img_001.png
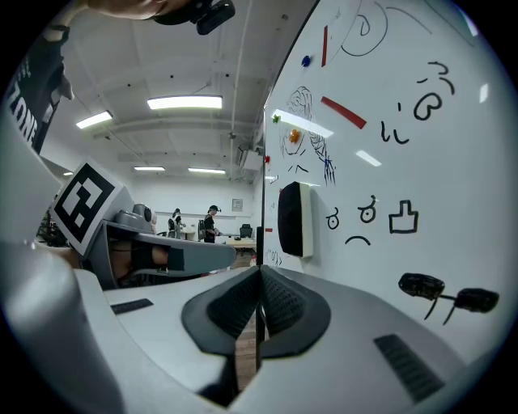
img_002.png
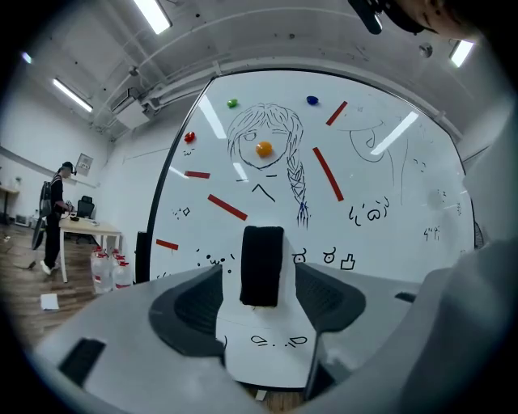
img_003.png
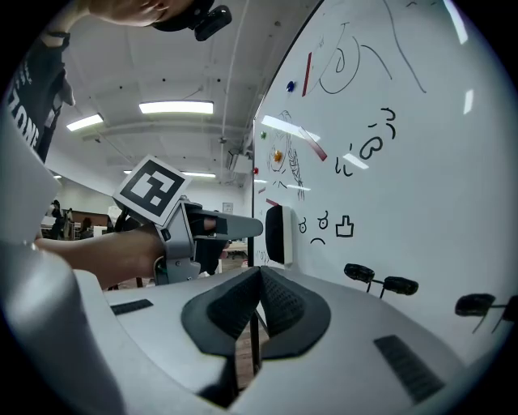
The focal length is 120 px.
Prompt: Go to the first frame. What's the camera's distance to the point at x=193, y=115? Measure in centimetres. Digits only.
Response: 208.4

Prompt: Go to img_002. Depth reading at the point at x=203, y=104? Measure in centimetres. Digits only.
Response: 27.6

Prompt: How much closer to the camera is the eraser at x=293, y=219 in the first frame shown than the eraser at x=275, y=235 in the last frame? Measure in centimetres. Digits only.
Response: 5.6

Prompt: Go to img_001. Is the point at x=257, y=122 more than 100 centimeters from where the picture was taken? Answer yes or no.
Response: yes

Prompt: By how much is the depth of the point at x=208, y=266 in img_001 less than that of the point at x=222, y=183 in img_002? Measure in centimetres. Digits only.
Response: 11.7

